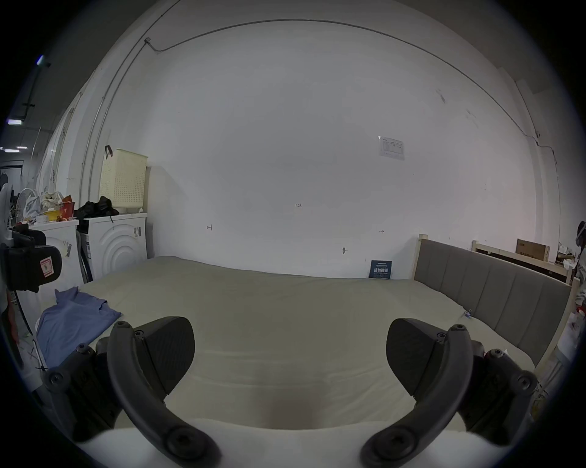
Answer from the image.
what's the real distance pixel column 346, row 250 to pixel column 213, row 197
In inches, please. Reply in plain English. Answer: The actual distance between pixel column 346, row 250 and pixel column 213, row 197 is close to 40.3 in.
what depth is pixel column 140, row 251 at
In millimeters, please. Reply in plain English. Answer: Seen from the camera, pixel column 140, row 251 lies at a depth of 1031 mm.
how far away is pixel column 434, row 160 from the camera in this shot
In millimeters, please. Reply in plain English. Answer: From the viewpoint of this photo, pixel column 434, row 160 is 1040 mm away.
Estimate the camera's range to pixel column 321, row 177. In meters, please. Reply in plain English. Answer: The distance between the lens and pixel column 321, row 177 is 1.108 m.
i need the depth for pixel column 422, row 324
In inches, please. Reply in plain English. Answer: The range from the camera to pixel column 422, row 324 is 2.5 in.
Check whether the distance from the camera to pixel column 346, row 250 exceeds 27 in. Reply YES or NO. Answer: YES
